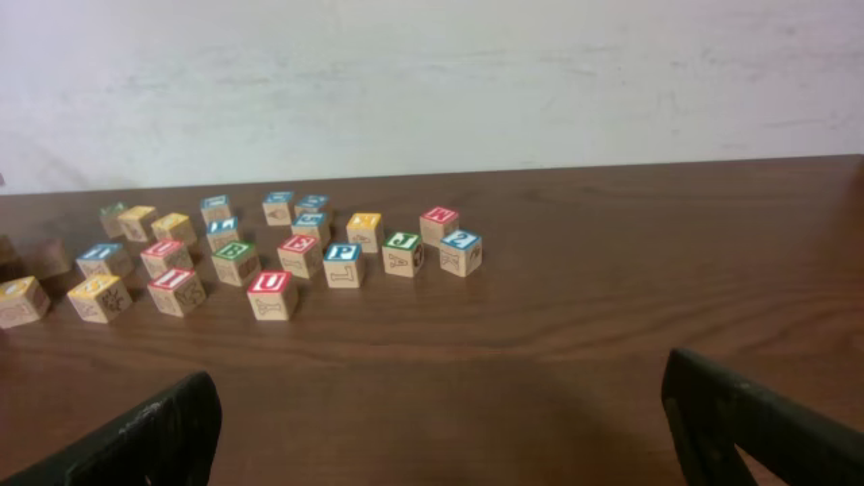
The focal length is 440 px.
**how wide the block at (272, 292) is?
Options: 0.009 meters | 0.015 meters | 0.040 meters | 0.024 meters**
0.040 meters

